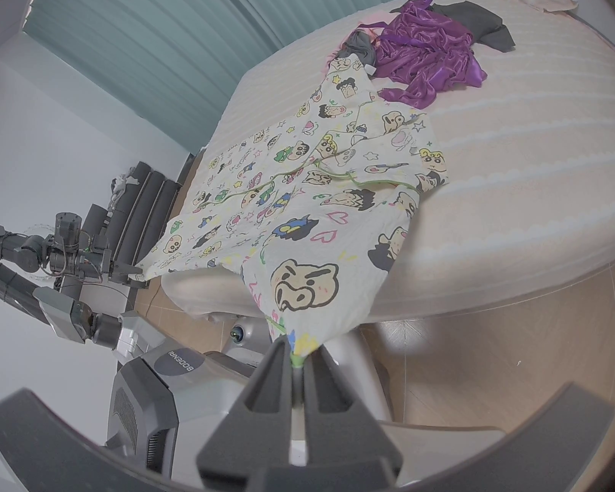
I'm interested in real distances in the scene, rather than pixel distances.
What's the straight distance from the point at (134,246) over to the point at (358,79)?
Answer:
They're about 204.3cm apart.
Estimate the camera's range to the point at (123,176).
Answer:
Around 142.9cm.
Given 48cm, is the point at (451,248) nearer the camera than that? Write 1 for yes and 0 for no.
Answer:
1
